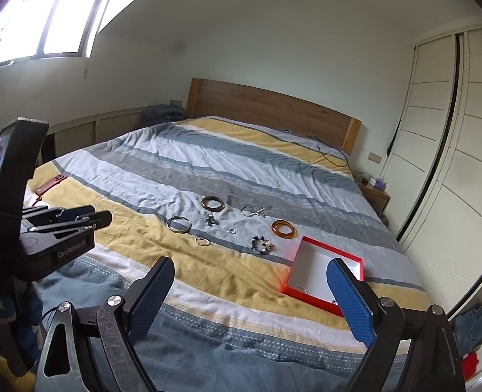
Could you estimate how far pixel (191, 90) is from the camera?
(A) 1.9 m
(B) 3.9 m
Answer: A
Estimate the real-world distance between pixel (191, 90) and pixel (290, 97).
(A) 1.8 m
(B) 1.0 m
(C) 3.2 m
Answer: B
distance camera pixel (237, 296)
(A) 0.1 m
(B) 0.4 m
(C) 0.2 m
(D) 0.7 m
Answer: B
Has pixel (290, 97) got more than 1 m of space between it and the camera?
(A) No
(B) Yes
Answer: B
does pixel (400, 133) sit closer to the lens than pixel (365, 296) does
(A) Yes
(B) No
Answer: B
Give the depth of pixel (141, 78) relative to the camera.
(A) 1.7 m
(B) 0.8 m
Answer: A
